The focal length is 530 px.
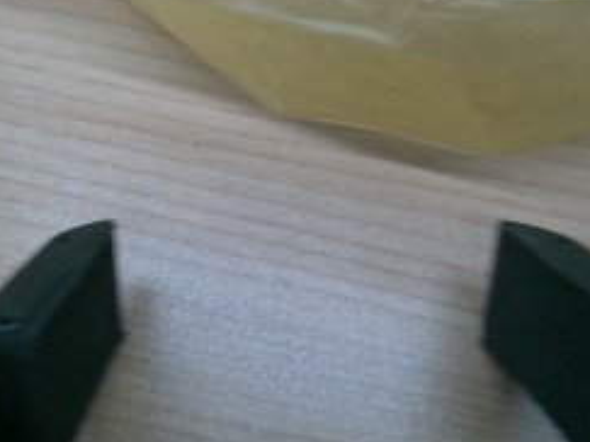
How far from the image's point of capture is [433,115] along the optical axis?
11.8 cm

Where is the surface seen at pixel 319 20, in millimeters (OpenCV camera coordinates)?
(5, -41, 107)

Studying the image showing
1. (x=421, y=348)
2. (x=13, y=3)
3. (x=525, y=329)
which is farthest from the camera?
(x=13, y=3)

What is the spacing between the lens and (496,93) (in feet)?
0.370

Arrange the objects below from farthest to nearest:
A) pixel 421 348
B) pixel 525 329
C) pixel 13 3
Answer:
1. pixel 13 3
2. pixel 421 348
3. pixel 525 329

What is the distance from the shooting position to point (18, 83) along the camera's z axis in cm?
12.9

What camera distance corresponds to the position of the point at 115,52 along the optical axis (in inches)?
5.30

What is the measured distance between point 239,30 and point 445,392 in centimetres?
8.5

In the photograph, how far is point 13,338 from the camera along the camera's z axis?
0.057m

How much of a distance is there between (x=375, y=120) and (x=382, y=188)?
0.016m

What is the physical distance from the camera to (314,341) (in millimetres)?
107

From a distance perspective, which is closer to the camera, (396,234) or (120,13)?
(396,234)

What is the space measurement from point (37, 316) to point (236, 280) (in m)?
0.054

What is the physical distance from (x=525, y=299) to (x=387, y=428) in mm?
37

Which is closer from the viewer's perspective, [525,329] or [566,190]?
[525,329]

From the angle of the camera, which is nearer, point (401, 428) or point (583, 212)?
point (401, 428)

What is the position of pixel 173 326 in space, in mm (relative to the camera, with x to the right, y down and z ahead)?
(-25, 21, 106)

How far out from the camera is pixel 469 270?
115mm

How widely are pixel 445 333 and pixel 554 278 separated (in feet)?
0.121

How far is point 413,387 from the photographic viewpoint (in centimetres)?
10.4

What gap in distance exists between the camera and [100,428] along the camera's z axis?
0.097 m

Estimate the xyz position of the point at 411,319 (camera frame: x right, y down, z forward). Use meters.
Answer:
(0.023, 0.020, 0.110)

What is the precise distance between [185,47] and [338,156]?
0.051 meters
